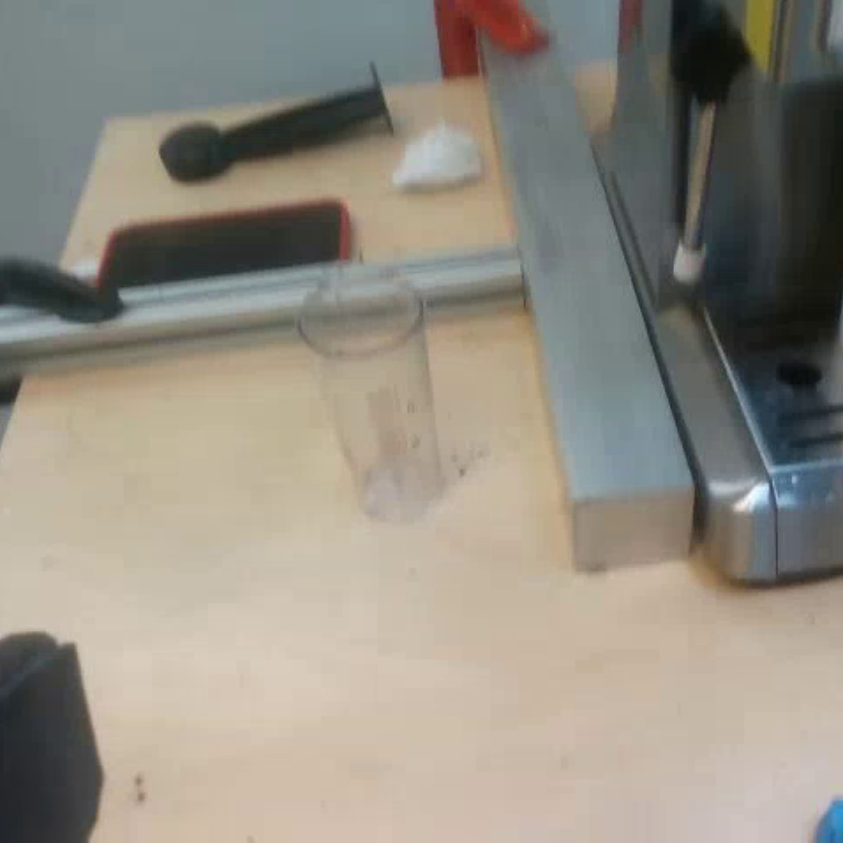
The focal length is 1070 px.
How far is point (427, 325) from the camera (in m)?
0.59
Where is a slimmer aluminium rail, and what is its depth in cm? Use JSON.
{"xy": [216, 307], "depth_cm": 57.7}
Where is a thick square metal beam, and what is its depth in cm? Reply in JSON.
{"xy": [579, 314], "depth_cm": 51.1}
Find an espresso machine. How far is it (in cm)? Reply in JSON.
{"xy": [745, 351], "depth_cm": 47.4}
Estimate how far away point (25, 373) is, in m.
0.59
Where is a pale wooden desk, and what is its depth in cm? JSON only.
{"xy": [253, 596], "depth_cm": 47.3}
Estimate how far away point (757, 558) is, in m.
0.43
